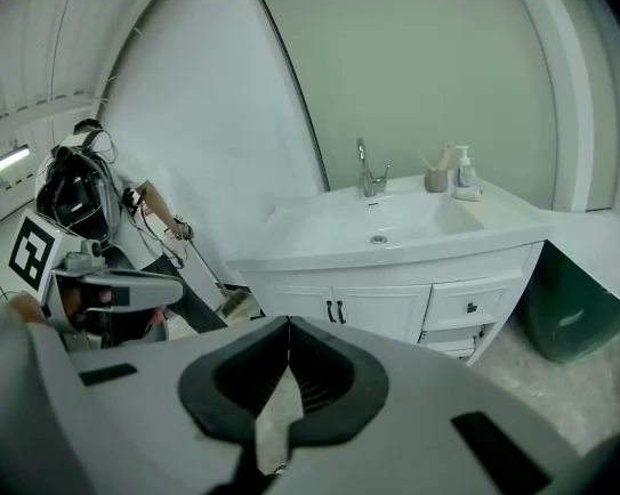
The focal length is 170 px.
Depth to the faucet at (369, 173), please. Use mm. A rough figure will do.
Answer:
698
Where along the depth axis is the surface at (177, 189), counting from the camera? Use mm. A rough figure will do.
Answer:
1162
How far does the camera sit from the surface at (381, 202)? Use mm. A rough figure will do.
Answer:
712
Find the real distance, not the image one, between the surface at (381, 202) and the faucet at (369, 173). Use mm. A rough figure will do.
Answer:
135
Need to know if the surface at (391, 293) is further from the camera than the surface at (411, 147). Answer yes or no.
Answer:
No.
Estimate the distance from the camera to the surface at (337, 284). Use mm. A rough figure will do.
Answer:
526
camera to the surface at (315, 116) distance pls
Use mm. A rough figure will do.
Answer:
781
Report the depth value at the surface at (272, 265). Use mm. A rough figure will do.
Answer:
509
